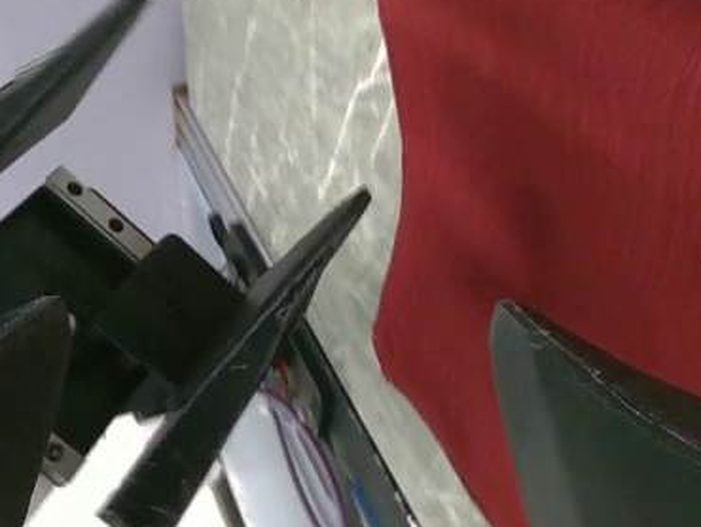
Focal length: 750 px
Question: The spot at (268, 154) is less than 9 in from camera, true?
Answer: No.

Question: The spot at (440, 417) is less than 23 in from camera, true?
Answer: Yes.

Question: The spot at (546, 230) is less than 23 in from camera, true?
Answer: Yes.

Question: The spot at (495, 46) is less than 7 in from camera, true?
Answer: No.

